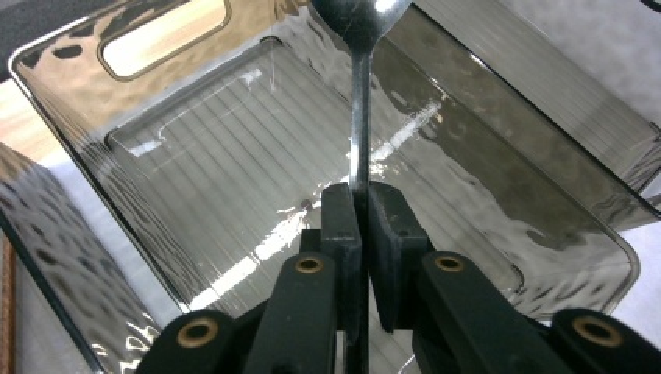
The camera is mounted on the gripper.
I wonder if the spot at pixel column 412, row 137 is further away from the camera than the spot at pixel column 557, row 242. Format: JSON
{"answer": true}

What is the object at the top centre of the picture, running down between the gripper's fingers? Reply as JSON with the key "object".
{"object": "metal spoon"}

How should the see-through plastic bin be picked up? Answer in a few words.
By its cut-out handle, gently.

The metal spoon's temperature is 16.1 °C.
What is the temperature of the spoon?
The spoon's temperature is 16.1 °C.

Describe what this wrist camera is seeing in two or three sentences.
A black two-fingered gripper holds a shiny metal spoon by its handle above a clear, smoky-tinted plastic bin. The bin has rippled sides, a ribbed floor and a cut-out handle, and it looks empty. Parts of similar tinted plastic containers can be seen on either side of it.

